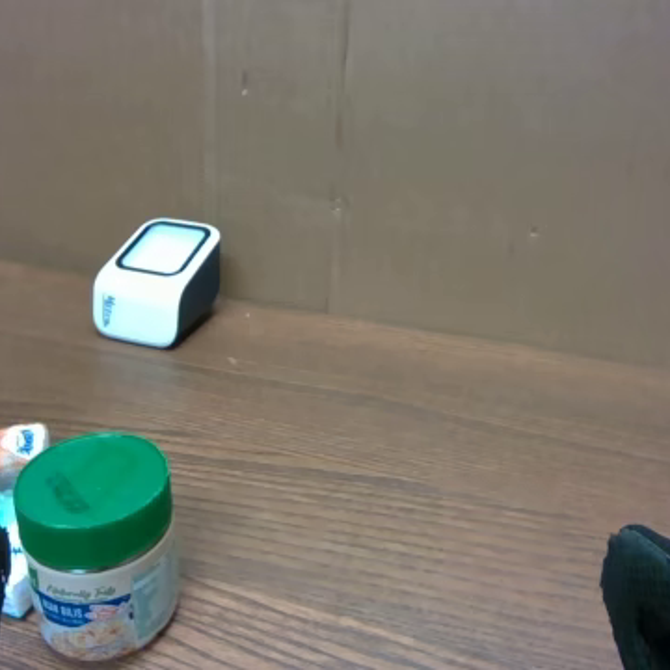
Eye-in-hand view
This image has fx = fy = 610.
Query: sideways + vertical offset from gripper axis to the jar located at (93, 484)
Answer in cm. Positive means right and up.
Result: -9.8, -9.7
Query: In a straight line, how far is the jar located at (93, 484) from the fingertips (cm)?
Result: 19.4
